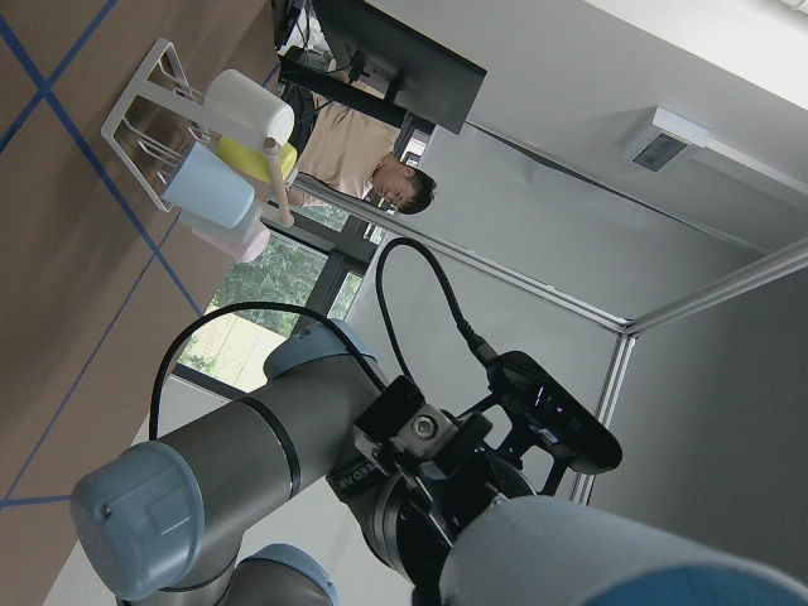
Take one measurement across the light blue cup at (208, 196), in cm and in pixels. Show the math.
Real span: about 6.5 cm
Edges: (197, 215), (227, 165)
Span in pixels = sqrt((227 - 197)^2 + (215 - 165)^2) = 58 px
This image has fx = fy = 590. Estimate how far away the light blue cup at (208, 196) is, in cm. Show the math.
Depth = focal length * real span / span in pixels = 590 * 6.5 / 58 = 66.1 cm
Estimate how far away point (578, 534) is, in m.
0.127
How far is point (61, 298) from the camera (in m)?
0.691
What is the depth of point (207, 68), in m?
0.793
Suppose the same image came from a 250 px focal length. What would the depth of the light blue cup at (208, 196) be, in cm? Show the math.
Depth = focal length * real span / span in pixels = 250 * 6.5 / 58 = 28.0 cm
